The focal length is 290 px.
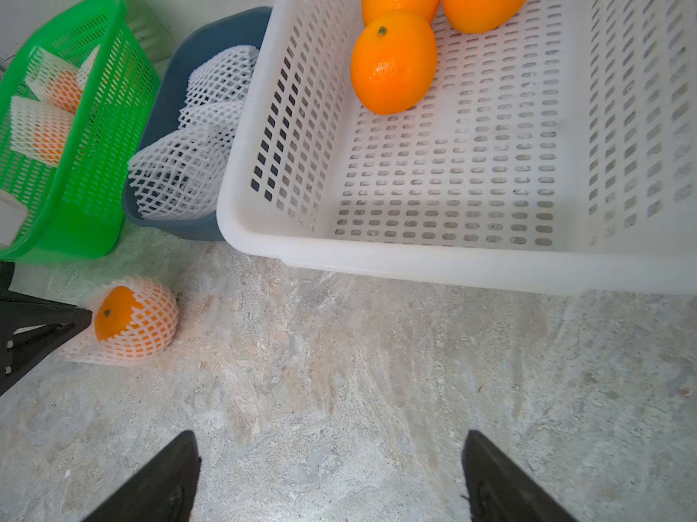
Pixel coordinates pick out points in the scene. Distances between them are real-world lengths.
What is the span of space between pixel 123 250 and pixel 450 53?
0.451 metres

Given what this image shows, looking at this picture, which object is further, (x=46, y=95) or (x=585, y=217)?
(x=46, y=95)

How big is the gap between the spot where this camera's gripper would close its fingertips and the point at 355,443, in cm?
15.6

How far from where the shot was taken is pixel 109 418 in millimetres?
301

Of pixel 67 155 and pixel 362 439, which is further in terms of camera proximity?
pixel 67 155

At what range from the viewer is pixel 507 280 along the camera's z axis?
138mm

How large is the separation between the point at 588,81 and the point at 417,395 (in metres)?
0.256

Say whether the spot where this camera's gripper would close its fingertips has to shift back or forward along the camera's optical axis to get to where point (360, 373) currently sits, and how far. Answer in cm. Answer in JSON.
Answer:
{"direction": "forward", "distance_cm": 14.9}

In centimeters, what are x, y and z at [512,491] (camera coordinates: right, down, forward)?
(3.8, 5.1, 7.0)

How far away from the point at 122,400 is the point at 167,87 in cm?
35.1

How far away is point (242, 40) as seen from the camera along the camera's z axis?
1.166 feet

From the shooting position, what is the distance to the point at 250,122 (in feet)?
0.703

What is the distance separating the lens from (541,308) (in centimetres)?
22.1

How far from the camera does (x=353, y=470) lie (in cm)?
22.0

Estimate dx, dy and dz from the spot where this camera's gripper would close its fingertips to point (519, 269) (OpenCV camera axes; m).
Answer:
(0.082, -0.052, 0.045)

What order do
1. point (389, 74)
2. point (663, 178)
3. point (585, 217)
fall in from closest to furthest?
point (663, 178) < point (585, 217) < point (389, 74)

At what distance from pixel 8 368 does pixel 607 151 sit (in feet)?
1.513

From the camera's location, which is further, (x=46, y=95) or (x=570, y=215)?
(x=46, y=95)

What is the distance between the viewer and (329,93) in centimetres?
29.5

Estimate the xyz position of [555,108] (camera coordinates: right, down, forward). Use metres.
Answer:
(0.165, -0.114, 0.258)

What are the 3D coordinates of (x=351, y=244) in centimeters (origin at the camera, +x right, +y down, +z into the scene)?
(0.1, -0.8, 16.4)

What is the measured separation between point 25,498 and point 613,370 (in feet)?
1.935

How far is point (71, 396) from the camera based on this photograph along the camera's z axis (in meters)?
0.328

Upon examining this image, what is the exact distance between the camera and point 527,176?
248 mm

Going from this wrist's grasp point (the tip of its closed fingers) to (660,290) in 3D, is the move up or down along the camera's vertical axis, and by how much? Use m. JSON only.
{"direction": "up", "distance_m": 0.044}

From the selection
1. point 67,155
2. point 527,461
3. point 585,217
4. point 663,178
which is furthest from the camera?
point 67,155

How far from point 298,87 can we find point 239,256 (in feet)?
0.548
